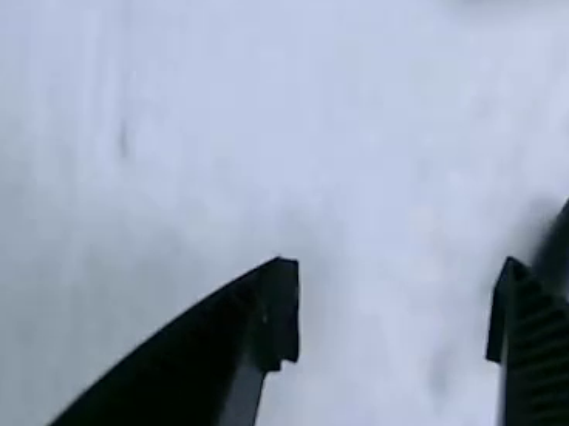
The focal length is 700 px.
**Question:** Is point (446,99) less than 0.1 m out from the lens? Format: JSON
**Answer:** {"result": false}

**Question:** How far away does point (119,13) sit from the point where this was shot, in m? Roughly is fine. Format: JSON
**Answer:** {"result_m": 0.24}

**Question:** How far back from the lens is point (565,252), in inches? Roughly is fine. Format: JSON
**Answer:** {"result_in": 7}

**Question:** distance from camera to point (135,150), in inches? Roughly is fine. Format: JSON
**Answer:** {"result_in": 9}

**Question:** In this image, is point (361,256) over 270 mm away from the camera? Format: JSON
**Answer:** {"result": false}

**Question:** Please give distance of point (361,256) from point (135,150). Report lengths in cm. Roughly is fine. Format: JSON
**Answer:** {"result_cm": 8}

